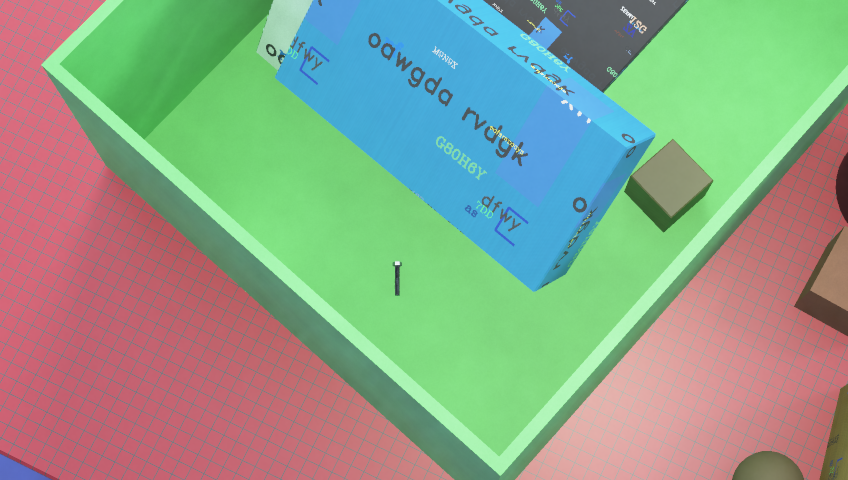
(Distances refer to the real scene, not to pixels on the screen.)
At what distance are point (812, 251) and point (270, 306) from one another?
315 mm

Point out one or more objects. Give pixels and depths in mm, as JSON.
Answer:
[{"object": "block", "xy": [668, 185], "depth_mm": 945}]

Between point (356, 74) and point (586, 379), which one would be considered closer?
point (586, 379)

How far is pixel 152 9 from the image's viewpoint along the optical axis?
2.842 feet

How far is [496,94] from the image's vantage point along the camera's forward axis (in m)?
0.806

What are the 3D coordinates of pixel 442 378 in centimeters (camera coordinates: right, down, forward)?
(1.0, 7.9, 95.1)

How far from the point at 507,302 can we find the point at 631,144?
203 mm

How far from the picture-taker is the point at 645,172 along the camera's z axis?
3.106 feet

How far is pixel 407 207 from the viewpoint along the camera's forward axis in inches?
38.45

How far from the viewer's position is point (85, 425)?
0.949 metres

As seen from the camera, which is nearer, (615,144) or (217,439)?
(615,144)

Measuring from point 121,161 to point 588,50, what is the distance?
10.17 inches

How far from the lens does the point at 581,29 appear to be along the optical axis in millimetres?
844

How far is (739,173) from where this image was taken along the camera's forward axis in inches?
38.62

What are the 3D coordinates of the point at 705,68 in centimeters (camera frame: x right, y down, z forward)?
(16.7, -10.2, 99.7)

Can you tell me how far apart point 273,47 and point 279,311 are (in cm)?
15.5

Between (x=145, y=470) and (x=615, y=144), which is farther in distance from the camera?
(x=145, y=470)

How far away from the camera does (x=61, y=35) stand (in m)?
1.007
